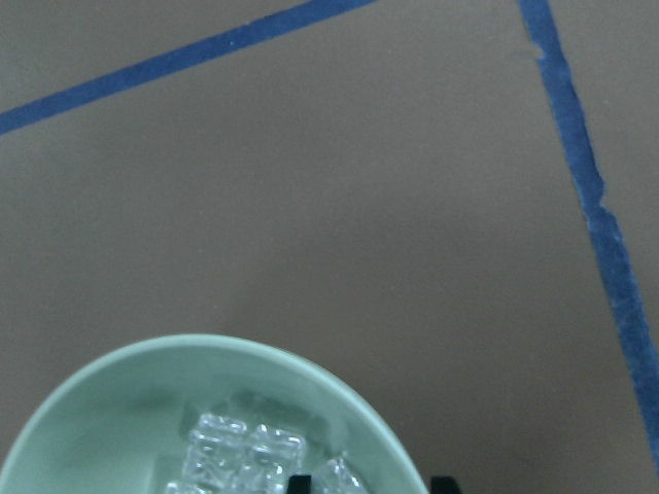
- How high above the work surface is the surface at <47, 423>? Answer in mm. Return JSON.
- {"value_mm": 53}
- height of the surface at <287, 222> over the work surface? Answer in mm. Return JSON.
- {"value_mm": 0}
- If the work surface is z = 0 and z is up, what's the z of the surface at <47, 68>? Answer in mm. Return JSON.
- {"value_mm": 0}
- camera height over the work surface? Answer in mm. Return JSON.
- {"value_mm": 177}
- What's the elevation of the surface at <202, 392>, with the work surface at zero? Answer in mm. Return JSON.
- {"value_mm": 16}
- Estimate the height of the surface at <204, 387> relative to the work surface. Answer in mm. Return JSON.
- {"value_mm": 18}
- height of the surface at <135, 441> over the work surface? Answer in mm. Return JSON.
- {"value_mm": 21}
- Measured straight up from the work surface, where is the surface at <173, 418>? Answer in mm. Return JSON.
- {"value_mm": 16}
